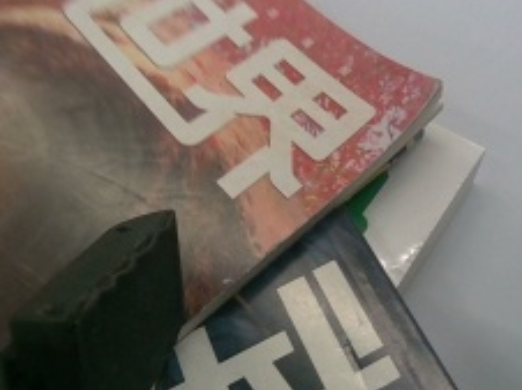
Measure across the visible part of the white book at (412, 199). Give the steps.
True size ≈ 1.9 cm
Opposite edges: (384, 182), (447, 221)
Apparent size = √((447 − 384)² + (221 − 182)²) = 74 px
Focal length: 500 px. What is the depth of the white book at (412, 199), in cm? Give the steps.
Distance = focal length × true size ÷ apparent size = 500 × 1.9 ÷ 74 = 12.8 cm
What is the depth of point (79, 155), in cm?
10.8
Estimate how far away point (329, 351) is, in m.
0.102
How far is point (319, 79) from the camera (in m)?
0.130
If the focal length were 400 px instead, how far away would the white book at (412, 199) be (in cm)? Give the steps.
Distance = focal length × true size ÷ apparent size = 400 × 1.9 ÷ 74 = 10.3 cm
